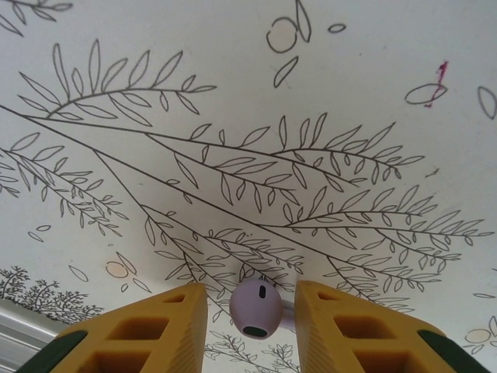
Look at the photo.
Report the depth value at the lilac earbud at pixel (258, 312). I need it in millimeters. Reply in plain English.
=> In camera coordinates, the lilac earbud at pixel (258, 312) has a depth of 83 mm.
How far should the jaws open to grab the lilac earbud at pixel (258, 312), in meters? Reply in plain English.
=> The lilac earbud at pixel (258, 312) measures 0.015 m across.
